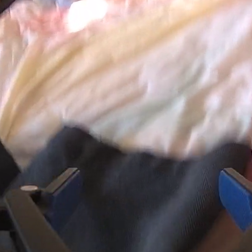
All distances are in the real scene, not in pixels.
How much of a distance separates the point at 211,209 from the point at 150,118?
0.15 metres

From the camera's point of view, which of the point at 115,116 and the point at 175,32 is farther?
the point at 175,32

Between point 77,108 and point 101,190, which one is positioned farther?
point 77,108

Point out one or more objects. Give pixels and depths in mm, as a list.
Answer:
- pale quilted bed (145, 66): 407 mm

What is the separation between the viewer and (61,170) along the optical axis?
0.905 feet

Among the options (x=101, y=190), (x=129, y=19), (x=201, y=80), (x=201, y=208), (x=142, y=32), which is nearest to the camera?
(x=201, y=208)

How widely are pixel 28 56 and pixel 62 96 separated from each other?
0.596 ft

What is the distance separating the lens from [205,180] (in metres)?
0.20

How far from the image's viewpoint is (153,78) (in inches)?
15.20

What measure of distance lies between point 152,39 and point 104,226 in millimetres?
312

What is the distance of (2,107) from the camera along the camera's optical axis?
17.39 inches

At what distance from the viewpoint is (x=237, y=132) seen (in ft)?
0.84

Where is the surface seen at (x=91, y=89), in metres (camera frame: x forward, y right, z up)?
(0.415, -0.047, 0.048)

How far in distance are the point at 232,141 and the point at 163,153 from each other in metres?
0.07

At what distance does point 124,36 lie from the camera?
1.631 ft

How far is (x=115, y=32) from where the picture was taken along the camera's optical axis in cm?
53.1

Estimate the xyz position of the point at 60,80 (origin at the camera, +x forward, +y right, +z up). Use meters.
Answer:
(0.466, -0.101, 0.068)

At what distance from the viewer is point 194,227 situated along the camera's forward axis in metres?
0.18
